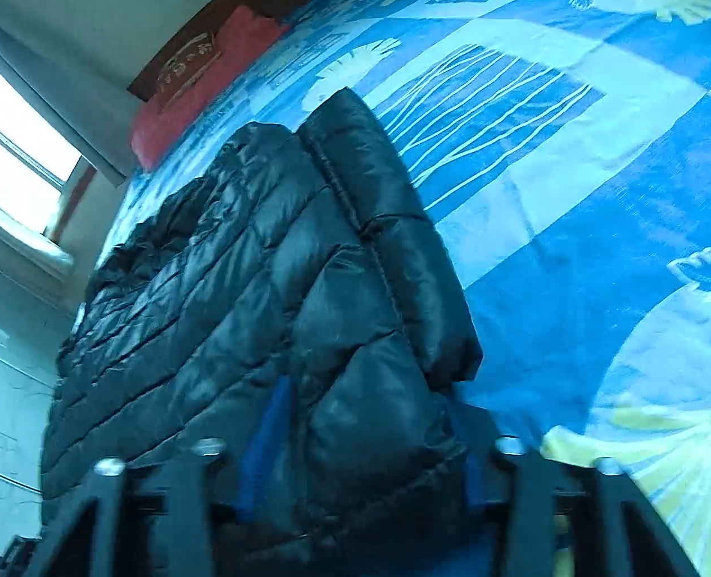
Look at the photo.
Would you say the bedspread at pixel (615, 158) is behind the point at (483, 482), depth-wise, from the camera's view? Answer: Yes.
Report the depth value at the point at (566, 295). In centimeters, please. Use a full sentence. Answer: The distance between the lens and the point at (566, 295) is 10.4 centimeters.
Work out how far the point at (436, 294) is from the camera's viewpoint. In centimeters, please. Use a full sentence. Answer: Along the camera's viewing axis, the point at (436, 294) is 12.0 centimeters out.
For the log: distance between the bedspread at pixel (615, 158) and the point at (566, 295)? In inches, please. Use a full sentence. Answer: The vector from the bedspread at pixel (615, 158) to the point at (566, 295) has a length of 2.7 inches.
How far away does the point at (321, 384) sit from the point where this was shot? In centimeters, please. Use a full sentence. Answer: The point at (321, 384) has a depth from the camera of 12.0 centimeters.
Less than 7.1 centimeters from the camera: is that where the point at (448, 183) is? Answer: No.
